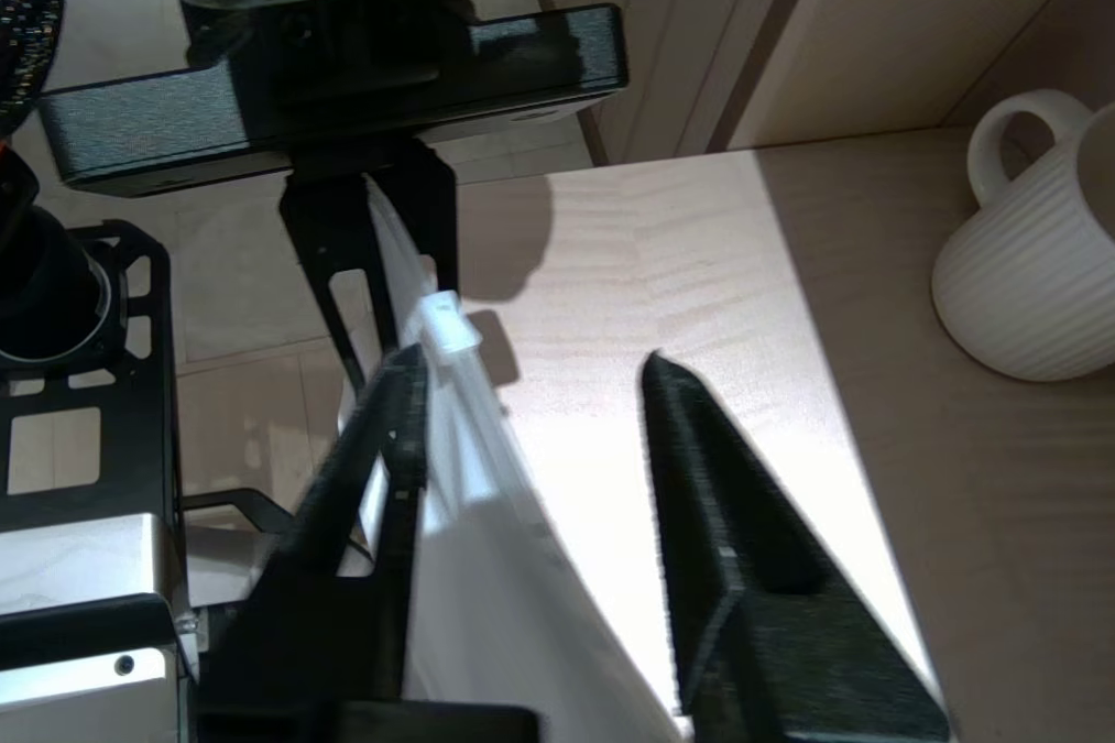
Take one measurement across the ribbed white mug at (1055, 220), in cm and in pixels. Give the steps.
True size: about 12.8 cm
Opposite edges: (1055, 90), (1055, 379)
Size in the image = 379 - 90 = 289 px
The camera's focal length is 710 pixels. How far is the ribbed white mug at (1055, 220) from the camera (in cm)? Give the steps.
Distance from the camera = focal length * true size / size in the image = 710 * 12.8 / 289 = 31.4 cm
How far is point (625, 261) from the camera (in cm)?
36.8
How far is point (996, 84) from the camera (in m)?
0.371
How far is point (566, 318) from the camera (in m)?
0.357
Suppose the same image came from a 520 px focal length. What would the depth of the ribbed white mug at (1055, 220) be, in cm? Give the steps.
Distance from the camera = focal length * true size / size in the image = 520 * 12.8 / 289 = 23.0 cm
